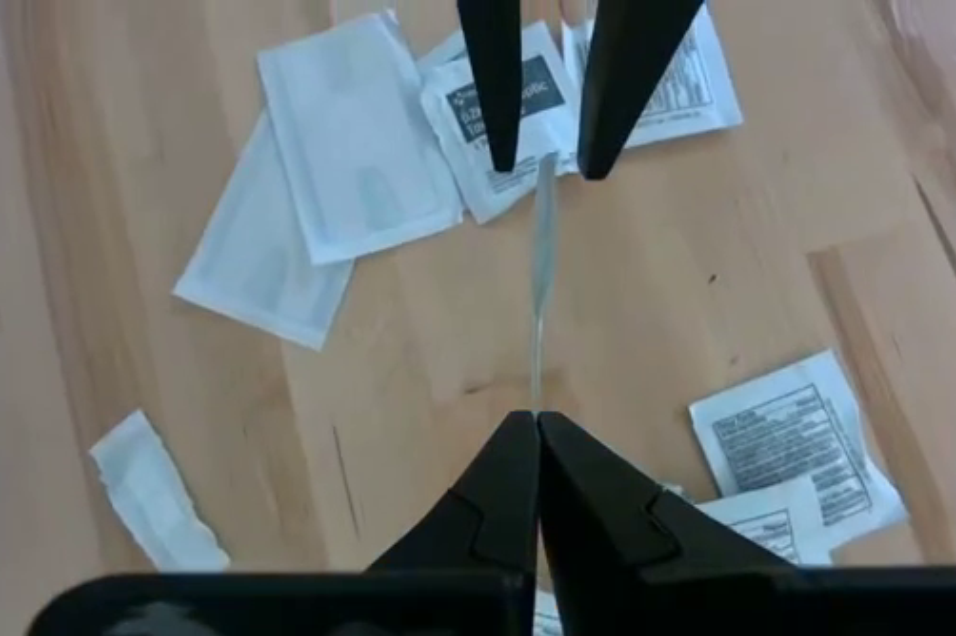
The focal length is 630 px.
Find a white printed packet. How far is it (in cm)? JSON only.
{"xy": [147, 496], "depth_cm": 20.1}
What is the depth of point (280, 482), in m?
0.201
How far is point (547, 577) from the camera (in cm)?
18.9
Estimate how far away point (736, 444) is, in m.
0.194
